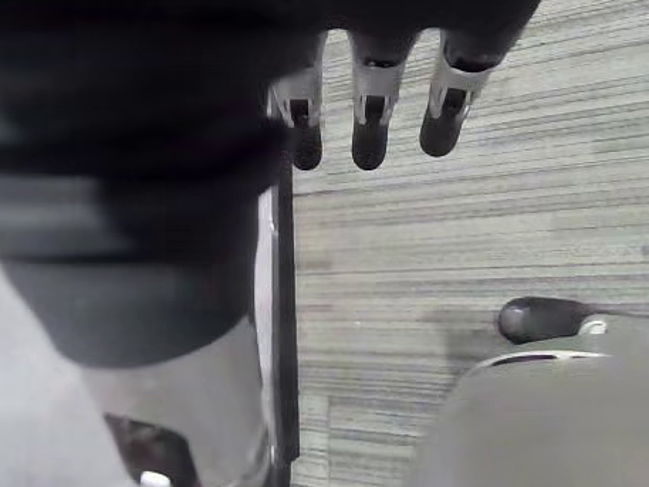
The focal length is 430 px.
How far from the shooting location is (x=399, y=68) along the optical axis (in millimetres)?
125

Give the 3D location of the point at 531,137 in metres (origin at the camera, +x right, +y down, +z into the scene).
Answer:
(0.301, -0.155, 0.619)

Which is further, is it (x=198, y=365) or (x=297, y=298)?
(x=297, y=298)

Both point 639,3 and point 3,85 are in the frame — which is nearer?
point 3,85

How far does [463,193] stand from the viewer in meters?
0.648

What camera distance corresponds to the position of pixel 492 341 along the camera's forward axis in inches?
23.69

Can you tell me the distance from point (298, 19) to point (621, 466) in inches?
6.92

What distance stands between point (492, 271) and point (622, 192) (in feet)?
0.643

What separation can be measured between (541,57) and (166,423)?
2.372ft

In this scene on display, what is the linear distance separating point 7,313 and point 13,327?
13 mm

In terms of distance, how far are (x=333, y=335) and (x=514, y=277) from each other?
0.977 feet

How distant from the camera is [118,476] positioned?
0.429 metres

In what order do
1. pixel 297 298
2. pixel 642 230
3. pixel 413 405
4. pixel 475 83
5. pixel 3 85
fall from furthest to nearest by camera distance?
pixel 297 298 > pixel 413 405 > pixel 642 230 > pixel 475 83 > pixel 3 85

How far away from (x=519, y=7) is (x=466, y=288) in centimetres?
59.9

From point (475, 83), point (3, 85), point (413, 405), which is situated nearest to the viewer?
point (3, 85)

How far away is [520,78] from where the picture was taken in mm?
638

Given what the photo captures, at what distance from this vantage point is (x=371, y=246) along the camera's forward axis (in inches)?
27.56

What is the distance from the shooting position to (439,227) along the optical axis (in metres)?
0.657

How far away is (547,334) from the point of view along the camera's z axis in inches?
21.65

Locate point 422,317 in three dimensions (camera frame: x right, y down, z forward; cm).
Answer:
(15.0, 11.3, 64.9)

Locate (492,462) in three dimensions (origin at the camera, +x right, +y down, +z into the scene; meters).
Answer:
(0.063, 0.083, 0.157)

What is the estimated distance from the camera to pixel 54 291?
5.8 cm
